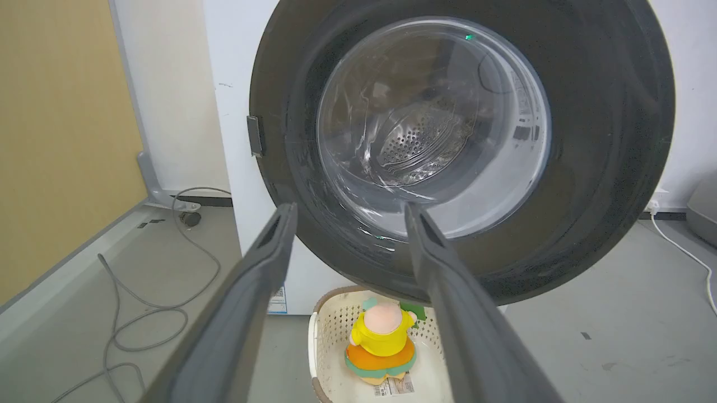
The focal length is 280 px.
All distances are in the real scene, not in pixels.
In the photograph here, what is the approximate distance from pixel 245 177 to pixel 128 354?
50.9 centimetres

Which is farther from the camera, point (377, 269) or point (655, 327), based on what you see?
point (655, 327)

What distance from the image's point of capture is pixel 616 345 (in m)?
0.65

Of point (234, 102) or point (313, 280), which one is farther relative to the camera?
point (313, 280)

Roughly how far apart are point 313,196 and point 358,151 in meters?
0.12

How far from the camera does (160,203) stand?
103.6 cm

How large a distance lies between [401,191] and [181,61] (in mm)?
845

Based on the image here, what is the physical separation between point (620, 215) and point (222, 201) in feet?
3.89

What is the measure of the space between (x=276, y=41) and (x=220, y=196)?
2.939 feet

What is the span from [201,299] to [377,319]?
19.50 inches

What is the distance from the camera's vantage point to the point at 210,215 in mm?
1086

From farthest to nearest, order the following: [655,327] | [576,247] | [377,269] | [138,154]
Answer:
[138,154] → [655,327] → [377,269] → [576,247]

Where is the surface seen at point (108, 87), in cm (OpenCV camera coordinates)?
(-76.1, -33.2, 80.4)

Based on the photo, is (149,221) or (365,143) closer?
(365,143)

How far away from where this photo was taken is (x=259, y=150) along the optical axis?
419mm

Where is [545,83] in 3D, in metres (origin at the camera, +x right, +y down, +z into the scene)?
(0.264, -0.157, 0.373)

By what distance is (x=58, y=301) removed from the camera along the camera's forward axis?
69.2 cm

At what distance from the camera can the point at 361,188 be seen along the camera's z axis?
1.752 ft

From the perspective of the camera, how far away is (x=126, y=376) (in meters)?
0.54

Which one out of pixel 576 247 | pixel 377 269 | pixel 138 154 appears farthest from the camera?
pixel 138 154

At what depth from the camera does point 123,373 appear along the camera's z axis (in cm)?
55.0

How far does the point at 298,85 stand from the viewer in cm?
40.2

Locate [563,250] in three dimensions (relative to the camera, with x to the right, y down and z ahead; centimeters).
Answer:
(28.4, 7.6, 36.9)
